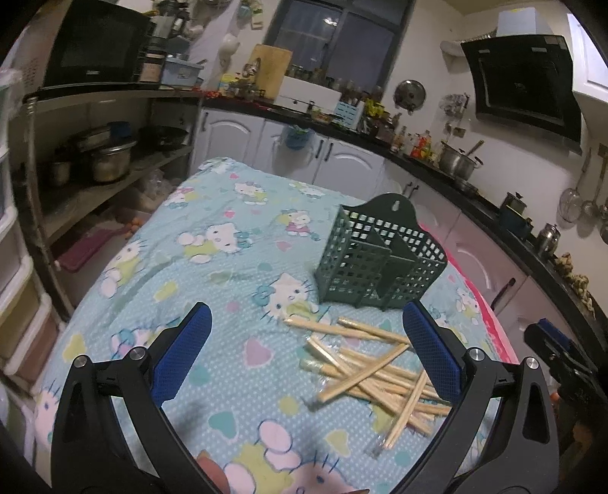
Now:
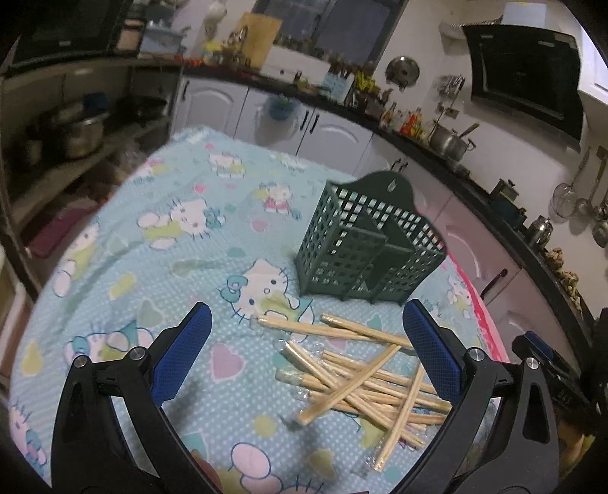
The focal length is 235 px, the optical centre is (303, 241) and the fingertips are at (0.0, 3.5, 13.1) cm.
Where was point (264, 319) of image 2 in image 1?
[289, 320]
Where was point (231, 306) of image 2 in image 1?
[261, 309]
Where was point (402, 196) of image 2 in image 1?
[406, 214]
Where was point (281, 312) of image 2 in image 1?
[303, 315]
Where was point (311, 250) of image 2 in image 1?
[328, 264]
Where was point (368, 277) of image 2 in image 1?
[377, 285]
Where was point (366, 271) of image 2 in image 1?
[375, 280]
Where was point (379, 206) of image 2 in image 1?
[386, 225]
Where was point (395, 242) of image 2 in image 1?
[400, 254]
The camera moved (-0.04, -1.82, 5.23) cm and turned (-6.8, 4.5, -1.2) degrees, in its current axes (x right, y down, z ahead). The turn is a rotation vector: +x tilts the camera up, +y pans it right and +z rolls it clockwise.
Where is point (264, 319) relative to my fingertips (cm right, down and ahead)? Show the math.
Match in image 1: (289, 320)
Lens distortion: small
Without the rotation = (289, 320) rotated by (6.8, -4.5, 1.2) degrees = (270, 290)
Disparity in y = 290 - 319 = -29 px
Pixels from centre = 290 - 241 = 49 px
Depth = (focal length * move down - pixels from centre * move ahead) / disparity = (235 * (-1.82) - 49 * 5.23) / (-29) = (-427.7 - 256.27) / (-29) = -683.97 / (-29) = 23.6 cm
Right of the camera: about -4.2 cm
Down from the camera: about 8.2 cm
Offset = (right, down, depth) - fingertips = (-4.2, 8.2, 23.6) - (0.0, 3.5, 13.1) = (-4.2, 4.7, 10.5) cm
Would the fingertips close on that exact spot? no
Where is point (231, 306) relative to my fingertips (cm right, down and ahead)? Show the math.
Match in image 1: (261, 309)
Lens distortion: small
Without the rotation = (261, 309) rotated by (6.8, -4.5, 1.2) degrees = (242, 279)
Disparity in y = 279 - 306 = -27 px
Pixels from centre = 279 - 241 = 38 px
Depth = (focal length * move down - pixels from centre * move ahead) / disparity = (235 * (-1.82) - 38 * 5.23) / (-27) = (-427.7 - 198.74) / (-27) = -626.44 / (-27) = 23.2 cm
Right of the camera: about -7.6 cm
Down from the camera: about 6.8 cm
Offset = (right, down, depth) - fingertips = (-7.6, 6.8, 23.2) - (0.0, 3.5, 13.1) = (-7.6, 3.3, 10.1) cm
Would the fingertips close on that exact spot? no
